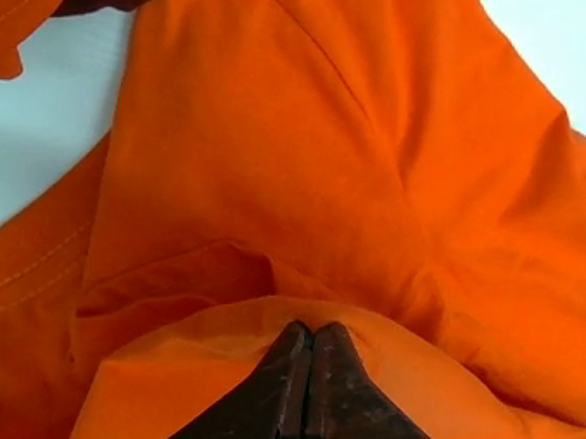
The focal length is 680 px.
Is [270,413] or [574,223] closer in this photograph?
[270,413]

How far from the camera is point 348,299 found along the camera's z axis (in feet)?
0.982

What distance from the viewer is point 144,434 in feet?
0.769

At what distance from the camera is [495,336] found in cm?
33.8

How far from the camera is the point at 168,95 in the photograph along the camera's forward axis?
246 mm

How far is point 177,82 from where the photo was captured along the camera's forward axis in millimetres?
246

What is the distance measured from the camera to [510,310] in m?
0.337

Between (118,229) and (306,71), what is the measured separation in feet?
0.300

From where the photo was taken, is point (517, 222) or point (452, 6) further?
point (517, 222)

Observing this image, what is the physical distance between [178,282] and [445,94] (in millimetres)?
134

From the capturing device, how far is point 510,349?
34.4 centimetres

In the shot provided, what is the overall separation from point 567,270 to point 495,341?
5.2 centimetres

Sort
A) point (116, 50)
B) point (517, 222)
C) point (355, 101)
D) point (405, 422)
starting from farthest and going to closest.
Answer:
point (517, 222), point (355, 101), point (116, 50), point (405, 422)

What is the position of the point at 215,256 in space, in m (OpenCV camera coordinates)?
(-0.030, 0.015, 0.270)

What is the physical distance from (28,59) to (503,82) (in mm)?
192

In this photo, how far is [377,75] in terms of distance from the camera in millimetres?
270

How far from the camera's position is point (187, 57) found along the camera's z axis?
0.802ft

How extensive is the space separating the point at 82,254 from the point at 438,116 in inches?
6.02

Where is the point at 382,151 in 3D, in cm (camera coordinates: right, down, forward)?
(3.8, -2.8, 28.2)

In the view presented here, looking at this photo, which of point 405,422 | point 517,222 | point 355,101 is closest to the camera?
point 405,422

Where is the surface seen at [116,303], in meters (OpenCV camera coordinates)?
(-0.065, 0.031, 0.253)

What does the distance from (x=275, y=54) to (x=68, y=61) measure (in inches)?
2.83

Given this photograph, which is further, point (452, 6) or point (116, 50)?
point (452, 6)
